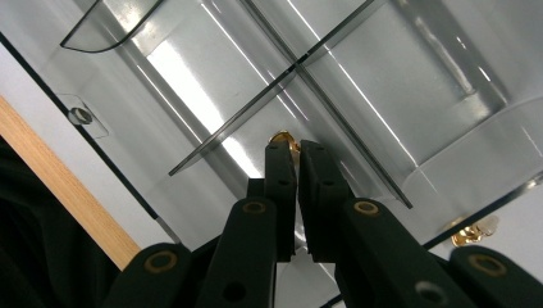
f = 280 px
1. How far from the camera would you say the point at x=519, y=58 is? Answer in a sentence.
The camera is 0.099 meters from the point at x=519, y=58.
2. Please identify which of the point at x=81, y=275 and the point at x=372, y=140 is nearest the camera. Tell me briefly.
The point at x=372, y=140.
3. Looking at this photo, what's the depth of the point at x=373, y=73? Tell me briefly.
Close to 0.106 meters.
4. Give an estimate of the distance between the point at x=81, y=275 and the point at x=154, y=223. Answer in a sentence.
It's about 0.120 meters.
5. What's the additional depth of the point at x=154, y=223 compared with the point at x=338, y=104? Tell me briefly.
0.024 meters, approximately.
